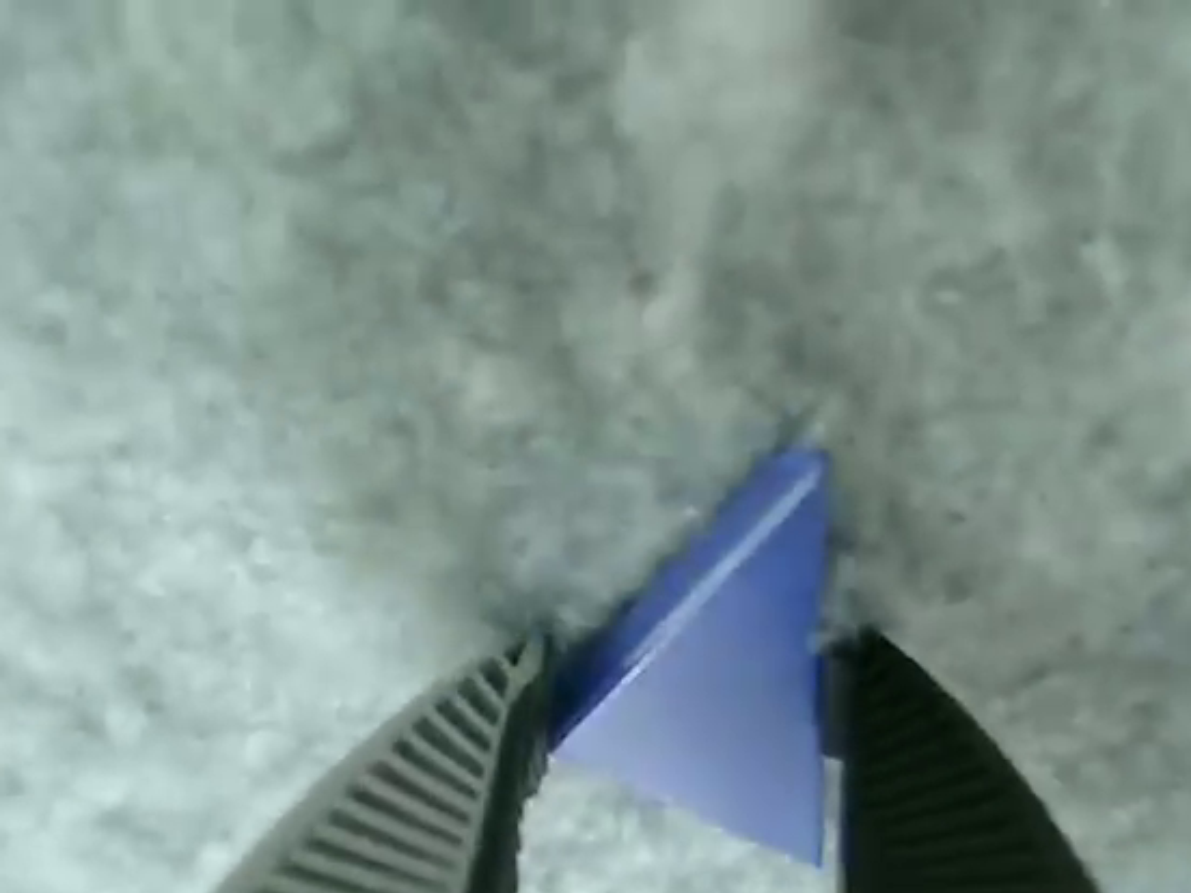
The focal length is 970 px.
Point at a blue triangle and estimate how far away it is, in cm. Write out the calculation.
Location: (693, 702)
Opposite edges: (574, 652), (813, 656)
Apparent span = sqrt((813 - 574)**2 + (656 - 652)**2) = 239 px
True span ~ 2.8 cm
Depth = focal length * true span / apparent span = 970 * 2.8 / 239 = 11.4 cm
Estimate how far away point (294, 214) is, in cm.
8.4
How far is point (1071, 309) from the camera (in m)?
0.097
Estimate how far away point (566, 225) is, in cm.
8.7
